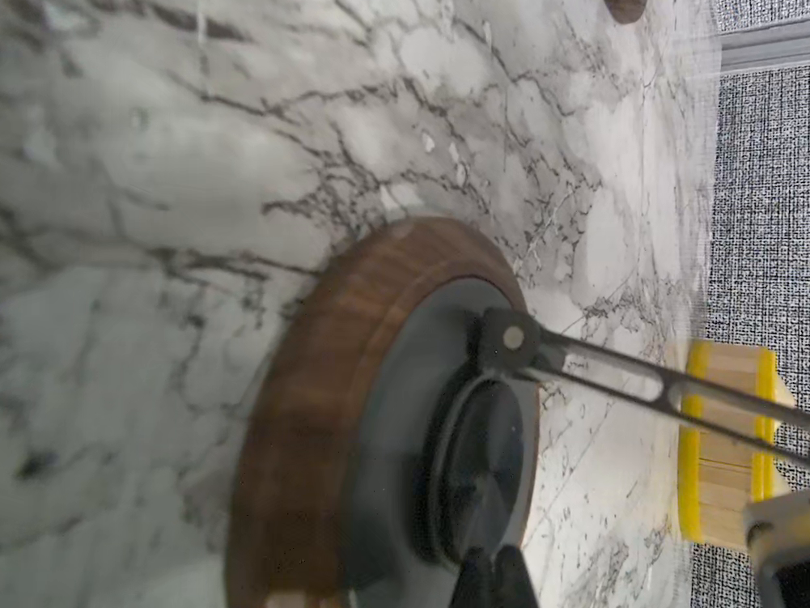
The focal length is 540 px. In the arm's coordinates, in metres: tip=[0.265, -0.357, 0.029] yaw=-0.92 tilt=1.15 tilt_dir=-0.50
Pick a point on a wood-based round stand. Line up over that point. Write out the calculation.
Wood-based round stand: at (343, 567)
Spot straight below the gripper: (462, 565)
Gap right in the image ≈ -0.024 m
Gap up in the image ≈ 0.012 m
Image right, in the arm's axes = (cos(yaw), sin(yaw)) = (cos(-0.92), sin(-0.92)) = (0.606, -0.796)
Image up, in the arm's axes = (-sin(yaw), cos(yaw)) = (0.796, 0.606)
Move = gap right × image right + gap up × image up = -0.024 × (0.606, -0.796) + 0.012 × (0.796, 0.606) = (-0.005, 0.026) m
Goal = tip + move = (0.265, -0.357) + (-0.005, 0.026) = (0.260, -0.331) m
Length of the move = √((-0.005)² + 0.026²) = 0.026 m
Lined up to begin with (within 0.02 m)? 0.026 ≥ 0.02, so no
